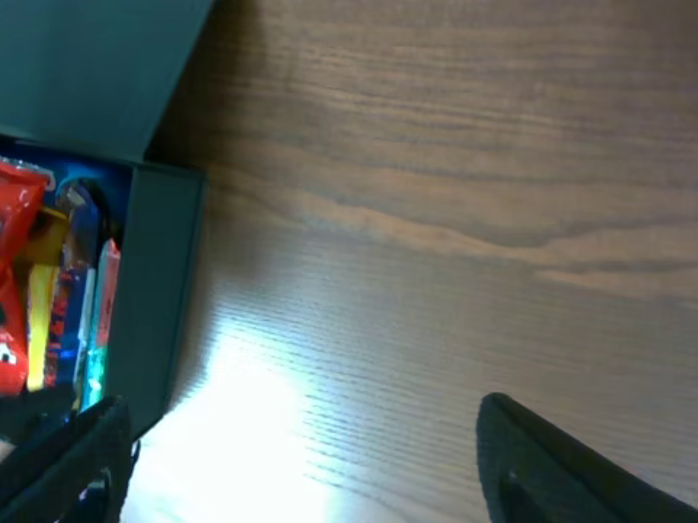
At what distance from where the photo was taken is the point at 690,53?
266 mm

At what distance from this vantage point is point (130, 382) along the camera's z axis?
0.272 meters

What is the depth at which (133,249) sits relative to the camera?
24.3 centimetres

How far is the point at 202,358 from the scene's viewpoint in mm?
323

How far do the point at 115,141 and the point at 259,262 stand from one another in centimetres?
11.8

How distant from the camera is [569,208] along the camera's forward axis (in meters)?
0.282

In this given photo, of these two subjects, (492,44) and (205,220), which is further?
(205,220)

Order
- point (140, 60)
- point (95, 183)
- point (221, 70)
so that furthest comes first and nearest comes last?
1. point (221, 70)
2. point (95, 183)
3. point (140, 60)

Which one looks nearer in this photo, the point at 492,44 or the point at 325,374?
the point at 492,44

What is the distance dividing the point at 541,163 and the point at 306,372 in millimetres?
193

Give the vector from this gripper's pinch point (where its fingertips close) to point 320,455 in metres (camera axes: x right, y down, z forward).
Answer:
(-0.009, 0.097, 0.225)

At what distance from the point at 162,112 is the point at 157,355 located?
155mm

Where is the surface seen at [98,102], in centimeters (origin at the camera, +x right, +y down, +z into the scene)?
(-13.4, -8.5, 23.8)

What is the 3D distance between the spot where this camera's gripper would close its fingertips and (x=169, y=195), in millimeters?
210

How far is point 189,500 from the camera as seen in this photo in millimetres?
338

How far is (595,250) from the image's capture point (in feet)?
0.927

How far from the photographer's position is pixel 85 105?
238 millimetres

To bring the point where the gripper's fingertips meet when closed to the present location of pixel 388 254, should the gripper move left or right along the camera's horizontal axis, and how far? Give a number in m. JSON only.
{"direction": "right", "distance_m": 0.034}

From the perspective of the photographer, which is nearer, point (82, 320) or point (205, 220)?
point (82, 320)

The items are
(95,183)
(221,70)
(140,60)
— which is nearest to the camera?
(140,60)

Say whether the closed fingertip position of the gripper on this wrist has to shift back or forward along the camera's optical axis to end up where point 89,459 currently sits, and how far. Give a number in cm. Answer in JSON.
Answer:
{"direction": "back", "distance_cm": 2.2}

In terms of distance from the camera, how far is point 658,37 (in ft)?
0.874

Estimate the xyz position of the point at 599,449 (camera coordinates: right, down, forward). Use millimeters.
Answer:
(147, 111, 295)

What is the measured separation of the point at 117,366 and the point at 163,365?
0.059 meters

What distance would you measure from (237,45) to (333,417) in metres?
0.251

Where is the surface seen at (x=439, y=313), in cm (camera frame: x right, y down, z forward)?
(5.5, 3.2, 29.8)

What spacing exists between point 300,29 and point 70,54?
136 mm
